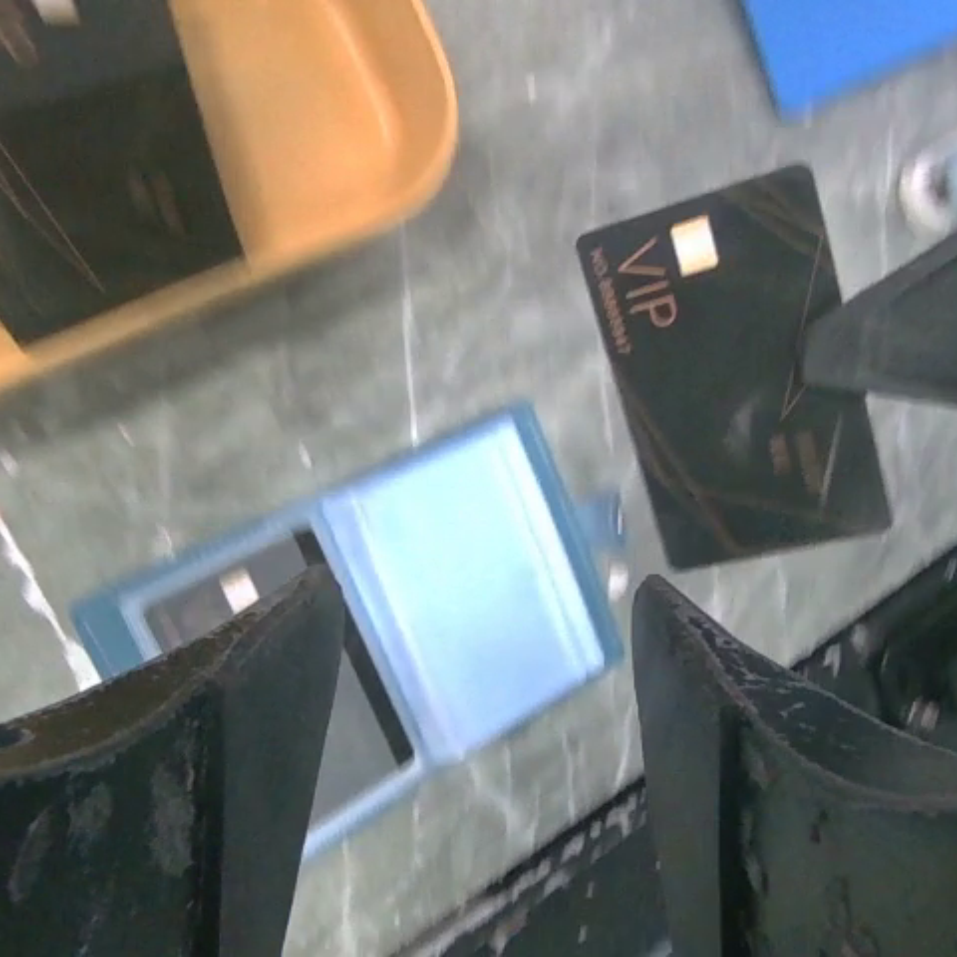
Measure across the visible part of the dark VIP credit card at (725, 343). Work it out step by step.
True size ≈ 8.2 cm
Endpoints: (692, 200), (774, 550)
Apparent size = sqrt((774 - 692)^2 + (550 - 200)^2) = 359 px
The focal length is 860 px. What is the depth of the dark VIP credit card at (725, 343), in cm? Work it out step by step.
Distance from the camera = focal length * true size / apparent size = 860 * 8.2 / 359 = 19.6 cm
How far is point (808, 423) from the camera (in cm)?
19.2
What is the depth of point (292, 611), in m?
0.118
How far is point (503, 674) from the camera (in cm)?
29.5
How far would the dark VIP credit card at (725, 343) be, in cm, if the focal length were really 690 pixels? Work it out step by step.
Distance from the camera = focal length * true size / apparent size = 690 * 8.2 / 359 = 15.8 cm
